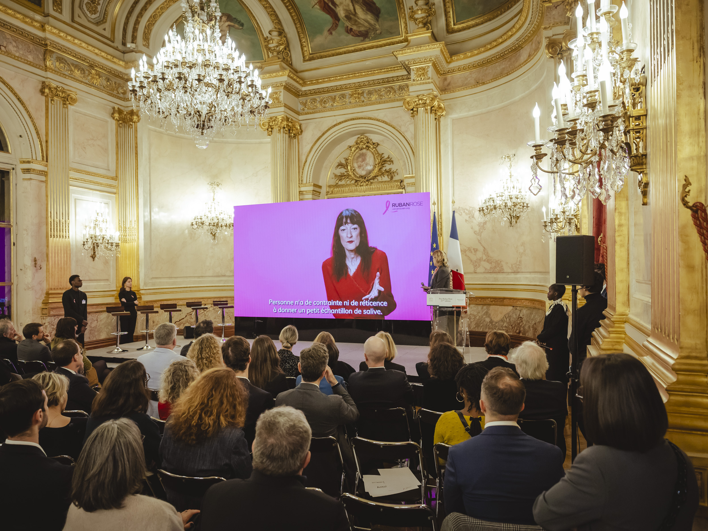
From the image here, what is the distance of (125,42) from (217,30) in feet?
14.3

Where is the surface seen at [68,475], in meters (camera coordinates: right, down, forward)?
(-1.04, 0.76, 1.71)

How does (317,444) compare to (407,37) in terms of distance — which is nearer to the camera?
(317,444)

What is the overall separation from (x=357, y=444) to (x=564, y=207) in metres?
4.69

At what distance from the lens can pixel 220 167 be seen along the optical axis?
1118 cm

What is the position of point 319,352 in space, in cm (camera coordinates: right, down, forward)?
(-19, 49, 264)

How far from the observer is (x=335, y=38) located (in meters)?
10.3

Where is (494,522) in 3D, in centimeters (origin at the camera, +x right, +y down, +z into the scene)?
(46, 85, 157)

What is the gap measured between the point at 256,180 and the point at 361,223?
3.72m

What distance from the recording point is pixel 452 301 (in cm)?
630

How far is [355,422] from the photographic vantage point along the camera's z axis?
290 cm

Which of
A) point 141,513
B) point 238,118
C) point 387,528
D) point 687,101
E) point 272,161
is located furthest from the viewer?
point 272,161

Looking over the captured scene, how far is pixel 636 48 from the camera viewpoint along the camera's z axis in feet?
10.1

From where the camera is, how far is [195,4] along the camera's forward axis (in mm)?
6878

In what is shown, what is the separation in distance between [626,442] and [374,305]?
7.23 meters

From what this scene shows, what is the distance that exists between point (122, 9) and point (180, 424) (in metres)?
10.3

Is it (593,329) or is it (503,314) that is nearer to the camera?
(593,329)

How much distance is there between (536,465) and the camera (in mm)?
1599

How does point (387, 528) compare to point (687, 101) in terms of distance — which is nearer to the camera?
point (687, 101)

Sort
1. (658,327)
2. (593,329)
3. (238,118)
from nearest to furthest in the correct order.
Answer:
(658,327), (593,329), (238,118)

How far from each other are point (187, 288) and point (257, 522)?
1000cm

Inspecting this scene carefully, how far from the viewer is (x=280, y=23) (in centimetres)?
1029

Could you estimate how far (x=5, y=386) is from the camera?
1822 mm
